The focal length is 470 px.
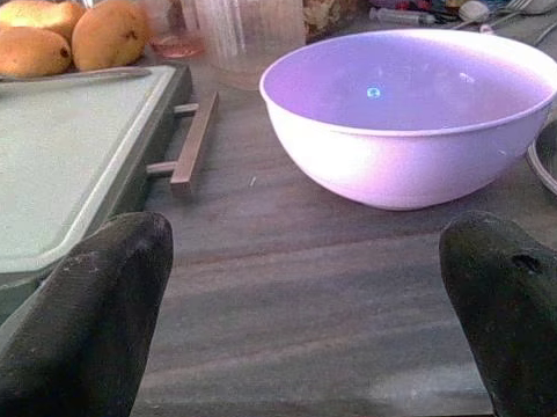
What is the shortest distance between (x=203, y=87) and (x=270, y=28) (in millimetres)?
79

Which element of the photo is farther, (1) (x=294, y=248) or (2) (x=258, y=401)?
(1) (x=294, y=248)

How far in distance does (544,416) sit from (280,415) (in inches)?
4.32

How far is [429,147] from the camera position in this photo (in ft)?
0.569

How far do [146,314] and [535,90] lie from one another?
21.0cm

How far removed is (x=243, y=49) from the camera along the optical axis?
37.0 centimetres

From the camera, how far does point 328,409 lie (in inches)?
6.20

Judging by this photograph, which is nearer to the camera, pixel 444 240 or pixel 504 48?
pixel 444 240

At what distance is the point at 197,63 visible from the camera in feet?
1.530

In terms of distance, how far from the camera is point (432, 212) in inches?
8.90

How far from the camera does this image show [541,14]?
0.479 meters

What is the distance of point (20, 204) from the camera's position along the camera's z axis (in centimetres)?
24.2

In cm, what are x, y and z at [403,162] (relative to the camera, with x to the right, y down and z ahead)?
(4.9, -1.8, 18.2)

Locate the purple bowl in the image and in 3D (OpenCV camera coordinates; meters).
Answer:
(409, 108), at (0.075, -0.057, 0.266)

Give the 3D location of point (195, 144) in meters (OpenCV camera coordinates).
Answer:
(-0.051, -0.039, 0.287)

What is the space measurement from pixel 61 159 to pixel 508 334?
0.892 feet

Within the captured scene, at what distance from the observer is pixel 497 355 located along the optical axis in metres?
0.078

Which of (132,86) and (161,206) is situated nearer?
(161,206)
